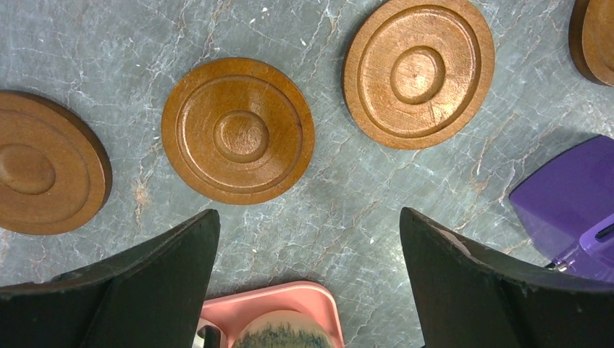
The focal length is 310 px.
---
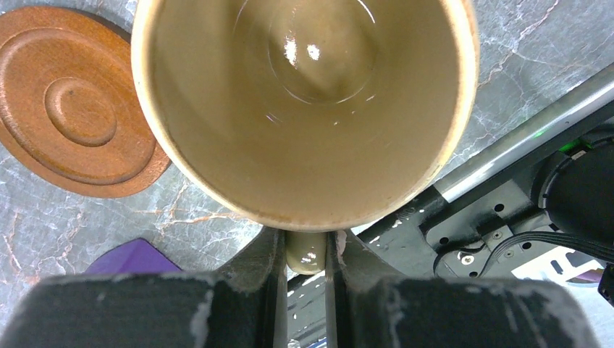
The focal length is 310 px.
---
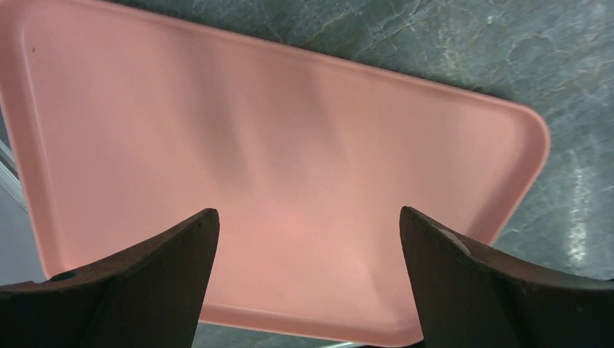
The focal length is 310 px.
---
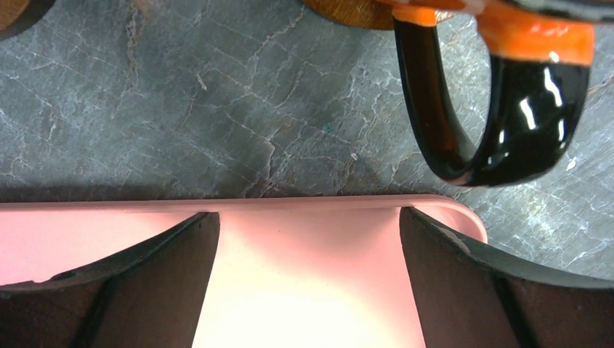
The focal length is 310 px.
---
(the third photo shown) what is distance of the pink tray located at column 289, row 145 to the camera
19 cm
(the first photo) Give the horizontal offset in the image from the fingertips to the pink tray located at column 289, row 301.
Left: 2 cm
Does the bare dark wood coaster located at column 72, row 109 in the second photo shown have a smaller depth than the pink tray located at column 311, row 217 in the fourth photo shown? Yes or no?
No
